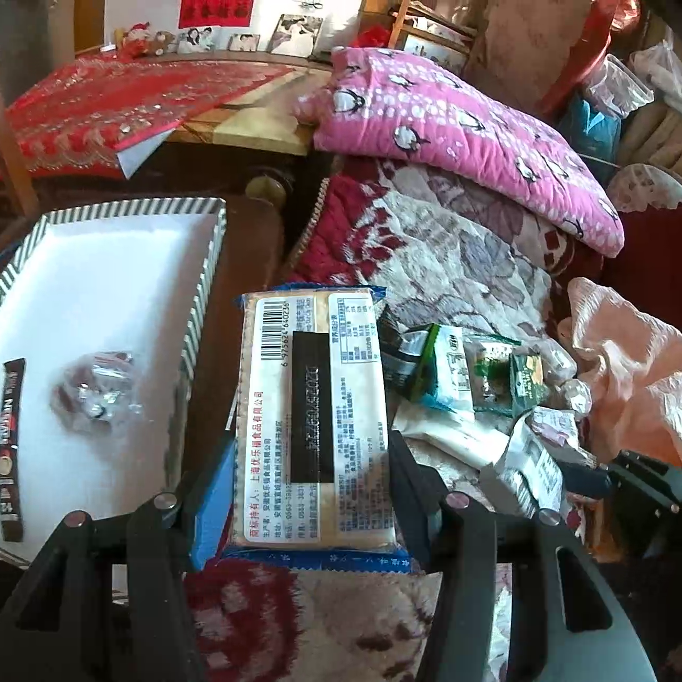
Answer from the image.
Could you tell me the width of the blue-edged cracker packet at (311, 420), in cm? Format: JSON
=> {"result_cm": 5.4}
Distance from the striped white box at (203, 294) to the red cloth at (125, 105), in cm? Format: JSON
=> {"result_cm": 69.2}
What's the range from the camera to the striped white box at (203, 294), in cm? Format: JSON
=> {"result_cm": 23.3}
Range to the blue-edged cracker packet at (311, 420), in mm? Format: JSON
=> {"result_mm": 113}
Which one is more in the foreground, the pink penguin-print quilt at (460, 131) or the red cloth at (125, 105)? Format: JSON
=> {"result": "pink penguin-print quilt"}
